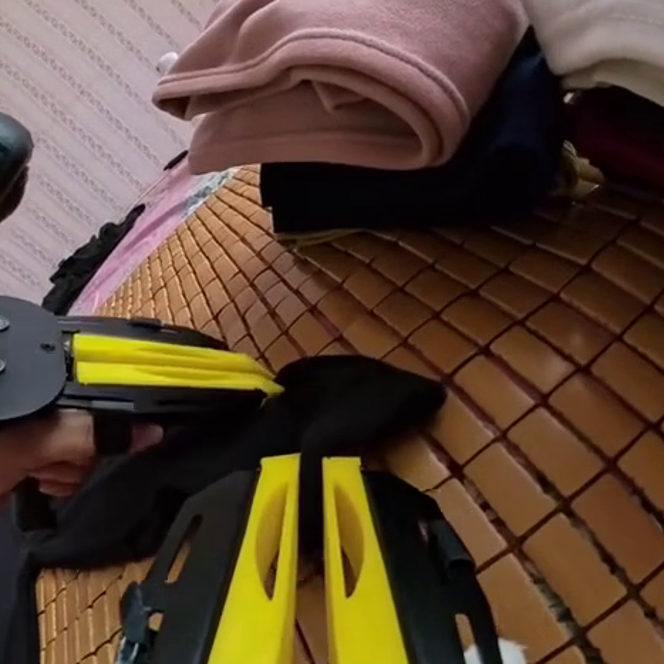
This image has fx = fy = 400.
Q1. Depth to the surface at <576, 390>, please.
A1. The camera is 165 mm from the surface at <576, 390>.

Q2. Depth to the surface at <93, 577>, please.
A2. The camera is 252 mm from the surface at <93, 577>.

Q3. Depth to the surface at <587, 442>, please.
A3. The camera is 146 mm from the surface at <587, 442>.

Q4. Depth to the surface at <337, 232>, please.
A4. The camera is 359 mm from the surface at <337, 232>.

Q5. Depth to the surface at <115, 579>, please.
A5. The camera is 235 mm from the surface at <115, 579>.

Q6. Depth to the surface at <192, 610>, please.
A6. The camera is 58 mm from the surface at <192, 610>.

